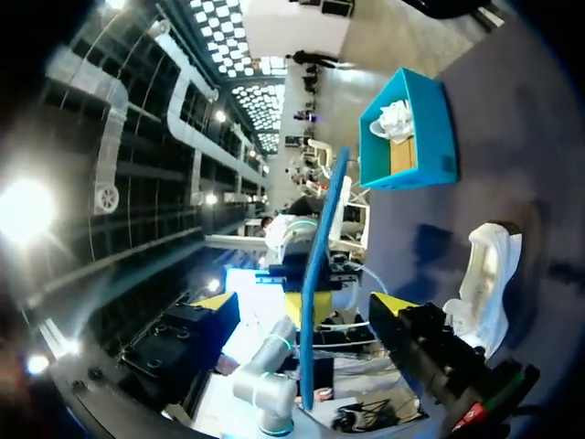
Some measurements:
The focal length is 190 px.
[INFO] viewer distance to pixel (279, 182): 25 feet.
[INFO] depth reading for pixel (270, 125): 24 feet.
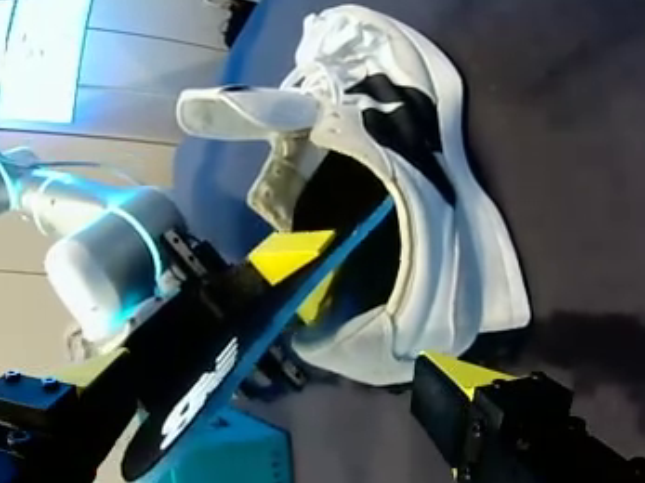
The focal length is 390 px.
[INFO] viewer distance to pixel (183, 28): 8 feet.
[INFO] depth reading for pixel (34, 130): 6 feet.
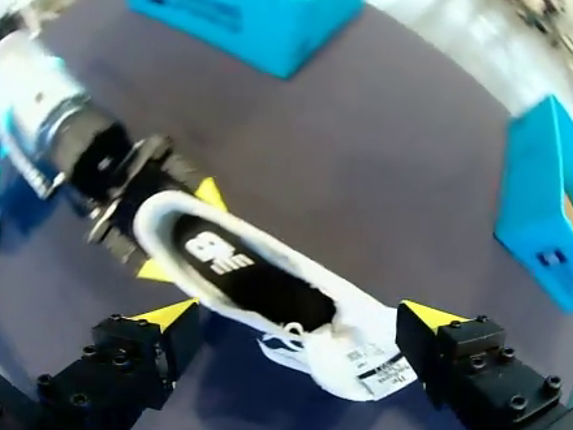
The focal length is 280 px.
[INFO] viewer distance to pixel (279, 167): 1 foot.
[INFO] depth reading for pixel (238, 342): 1 foot.
